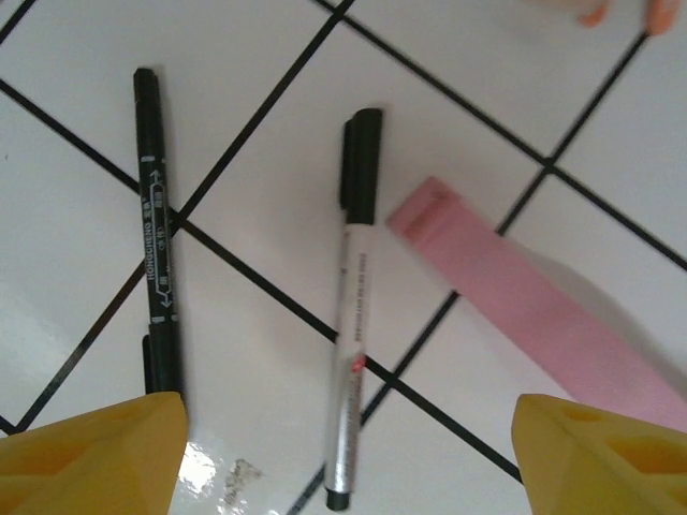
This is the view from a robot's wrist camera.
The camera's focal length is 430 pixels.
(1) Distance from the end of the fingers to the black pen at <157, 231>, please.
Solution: Looks like 10 cm.
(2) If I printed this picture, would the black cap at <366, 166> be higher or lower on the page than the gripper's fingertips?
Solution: In the picture, the black cap at <366, 166> appears higher than the gripper's fingertips.
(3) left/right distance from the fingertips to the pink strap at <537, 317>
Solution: Close to 7 cm to the right.
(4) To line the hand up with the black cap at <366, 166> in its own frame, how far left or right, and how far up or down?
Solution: Go 1 cm to the right and 3 cm up.
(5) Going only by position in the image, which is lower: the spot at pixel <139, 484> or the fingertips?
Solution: In the image, the spot at pixel <139, 484> appears lower than the fingertips.
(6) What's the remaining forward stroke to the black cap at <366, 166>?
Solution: 8 cm from the fingertips.
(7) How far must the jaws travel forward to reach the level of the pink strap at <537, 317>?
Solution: Roughly 6 cm ahead of the tips.
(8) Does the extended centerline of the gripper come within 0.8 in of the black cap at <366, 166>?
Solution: no
